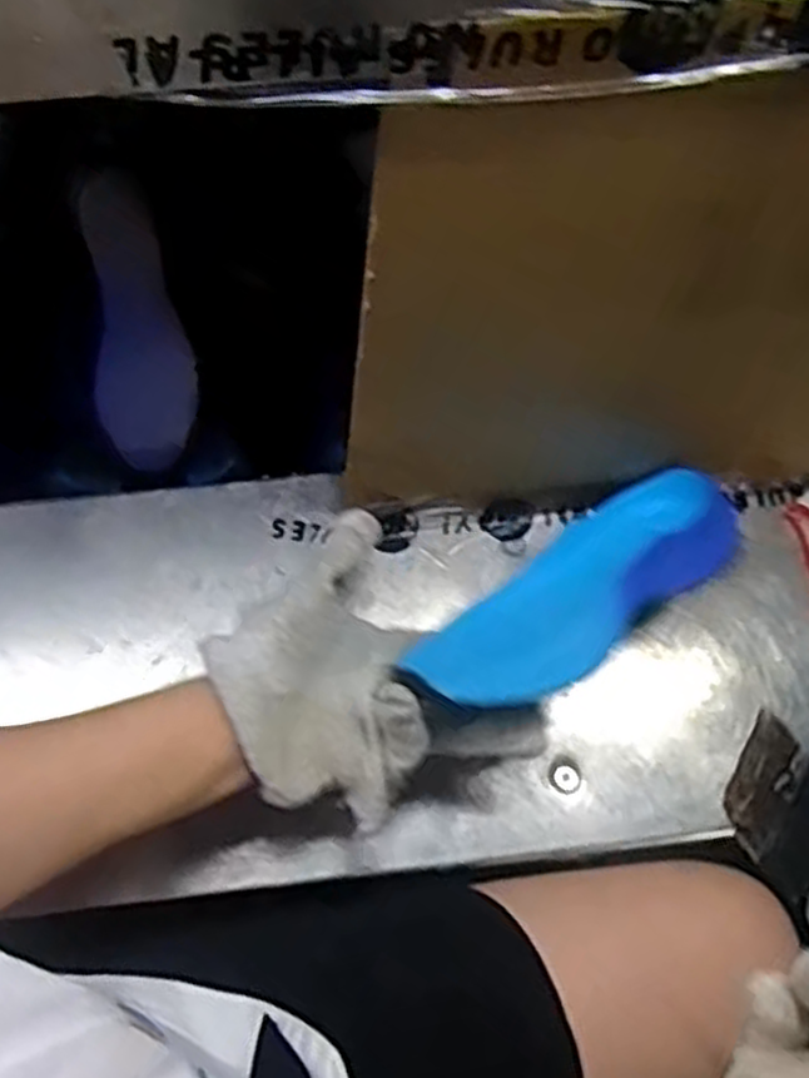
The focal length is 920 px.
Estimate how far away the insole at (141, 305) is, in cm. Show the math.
Endpoints: (122, 173), (153, 475)
Real span ≈ 21.4 cm
Span in pixels = √((153 - 122)² + (475 - 173)²) = 304 px
Distance = focal length · real span / span in pixels = 920 · 21.4 / 304 = 64.8 cm
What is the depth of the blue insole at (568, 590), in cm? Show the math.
Endpoints: (438, 700), (719, 485)
Real span ≈ 18.6 cm
Span in pixels = √((719 - 438)² + (700 - 485)²) = 354 px
Distance = focal length · real span / span in pixels = 920 · 18.6 / 354 = 48.3 cm
